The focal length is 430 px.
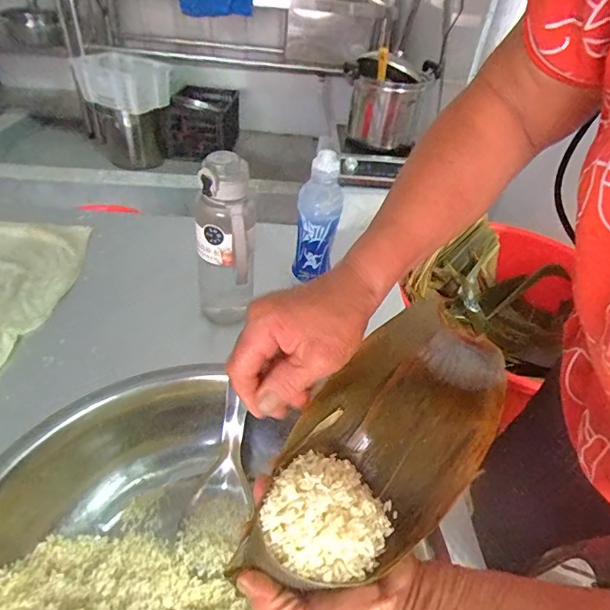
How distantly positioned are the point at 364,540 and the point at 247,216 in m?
0.408

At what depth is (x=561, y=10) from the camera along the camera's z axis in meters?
0.227

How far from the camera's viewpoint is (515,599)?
0.704 ft

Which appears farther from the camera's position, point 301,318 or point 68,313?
point 68,313

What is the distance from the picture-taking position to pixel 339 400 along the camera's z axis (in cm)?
29.7

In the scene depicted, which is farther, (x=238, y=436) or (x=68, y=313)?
(x=68, y=313)

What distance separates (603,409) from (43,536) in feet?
1.564

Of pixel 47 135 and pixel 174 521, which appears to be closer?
pixel 174 521

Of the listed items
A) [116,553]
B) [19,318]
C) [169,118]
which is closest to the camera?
[116,553]

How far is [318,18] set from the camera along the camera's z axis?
215.7cm

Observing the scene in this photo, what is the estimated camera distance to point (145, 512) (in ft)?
1.425

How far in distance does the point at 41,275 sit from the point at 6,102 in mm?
1986

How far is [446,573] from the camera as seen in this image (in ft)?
0.775

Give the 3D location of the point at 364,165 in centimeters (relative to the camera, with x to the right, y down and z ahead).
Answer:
(18.5, -43.6, 133.1)

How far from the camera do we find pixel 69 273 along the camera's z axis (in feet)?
2.315

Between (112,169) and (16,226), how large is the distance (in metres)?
1.155

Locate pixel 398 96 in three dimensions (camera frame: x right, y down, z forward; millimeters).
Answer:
(286, -634, 1300)

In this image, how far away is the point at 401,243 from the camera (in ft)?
0.962

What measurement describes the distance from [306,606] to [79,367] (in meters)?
0.483

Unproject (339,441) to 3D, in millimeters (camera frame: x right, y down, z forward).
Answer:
(23, 93, 290)

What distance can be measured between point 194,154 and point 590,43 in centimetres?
211.4

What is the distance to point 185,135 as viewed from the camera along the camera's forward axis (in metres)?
2.116

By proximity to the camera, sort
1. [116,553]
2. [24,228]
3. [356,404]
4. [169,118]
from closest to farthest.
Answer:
[356,404] < [116,553] < [24,228] < [169,118]
